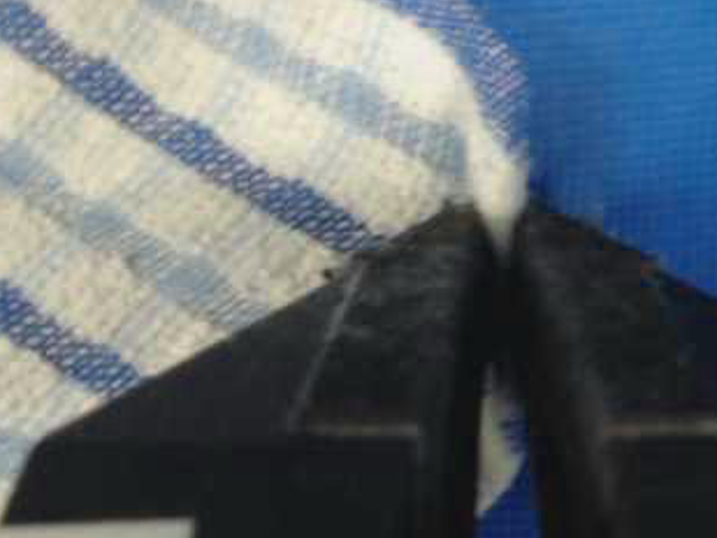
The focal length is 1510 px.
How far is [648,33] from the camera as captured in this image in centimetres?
15.1

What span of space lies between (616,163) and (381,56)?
2.9cm

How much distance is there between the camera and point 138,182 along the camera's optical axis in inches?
6.64

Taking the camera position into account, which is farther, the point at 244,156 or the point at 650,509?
the point at 244,156

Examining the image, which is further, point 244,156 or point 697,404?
point 244,156

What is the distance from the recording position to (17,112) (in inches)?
6.73

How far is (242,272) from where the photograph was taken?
0.166 m

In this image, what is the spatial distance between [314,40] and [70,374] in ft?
0.148

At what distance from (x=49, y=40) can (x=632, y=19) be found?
65mm

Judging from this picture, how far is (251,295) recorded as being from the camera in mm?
166

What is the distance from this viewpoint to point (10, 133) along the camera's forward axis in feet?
0.561

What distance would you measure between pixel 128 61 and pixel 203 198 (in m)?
0.017

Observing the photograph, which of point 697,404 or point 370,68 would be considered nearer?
point 697,404

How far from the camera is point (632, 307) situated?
115 mm

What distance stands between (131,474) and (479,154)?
82mm

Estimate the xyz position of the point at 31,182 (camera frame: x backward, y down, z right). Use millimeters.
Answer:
(-170, -10, -36)

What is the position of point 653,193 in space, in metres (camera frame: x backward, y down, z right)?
(-0.151, -0.008, 0.030)

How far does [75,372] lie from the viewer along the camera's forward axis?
6.64 inches

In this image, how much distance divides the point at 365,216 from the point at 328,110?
0.041 ft

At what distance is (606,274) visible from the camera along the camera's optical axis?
0.125 m

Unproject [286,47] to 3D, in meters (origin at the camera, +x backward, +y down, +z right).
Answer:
(-0.166, -0.024, -0.008)
